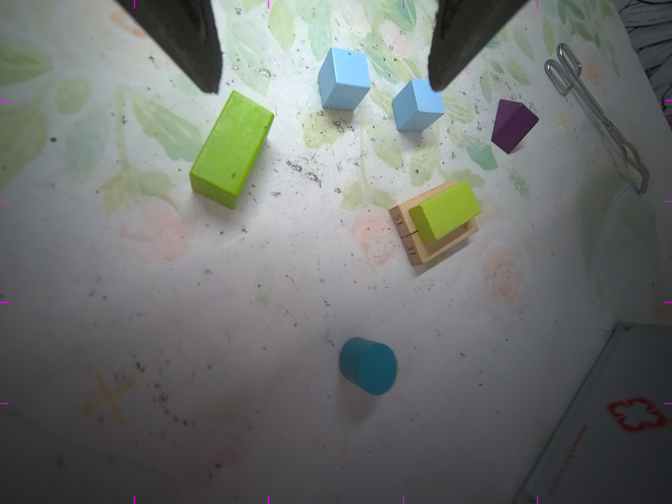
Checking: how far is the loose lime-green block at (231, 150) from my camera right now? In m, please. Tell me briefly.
Its depth is about 0.168 metres.

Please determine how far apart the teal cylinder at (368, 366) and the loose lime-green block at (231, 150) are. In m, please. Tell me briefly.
The distance is about 0.153 metres.

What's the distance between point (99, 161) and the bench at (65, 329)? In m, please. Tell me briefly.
My estimate is 0.091 metres.

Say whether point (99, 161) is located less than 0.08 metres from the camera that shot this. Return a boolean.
false

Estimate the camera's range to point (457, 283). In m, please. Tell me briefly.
Its depth is about 0.266 metres.

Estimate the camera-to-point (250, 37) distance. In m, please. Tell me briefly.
Maybe 0.213 metres.

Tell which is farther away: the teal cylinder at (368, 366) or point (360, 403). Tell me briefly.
Point (360, 403) is the farther one.

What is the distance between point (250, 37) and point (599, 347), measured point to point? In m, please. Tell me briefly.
Roughly 0.467 metres.

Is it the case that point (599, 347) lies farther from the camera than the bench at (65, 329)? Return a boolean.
true

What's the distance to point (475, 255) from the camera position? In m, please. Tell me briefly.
It's 0.280 metres away.

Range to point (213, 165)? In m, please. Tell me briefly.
Close to 0.163 metres.

